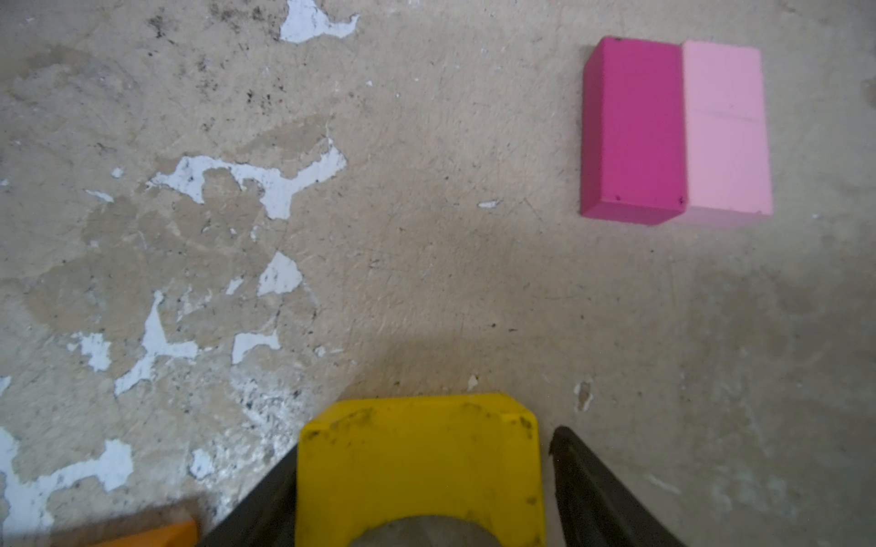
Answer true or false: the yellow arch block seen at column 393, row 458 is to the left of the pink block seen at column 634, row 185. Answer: true
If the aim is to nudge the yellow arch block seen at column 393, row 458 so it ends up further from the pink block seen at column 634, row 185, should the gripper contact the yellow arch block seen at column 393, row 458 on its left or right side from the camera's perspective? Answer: right
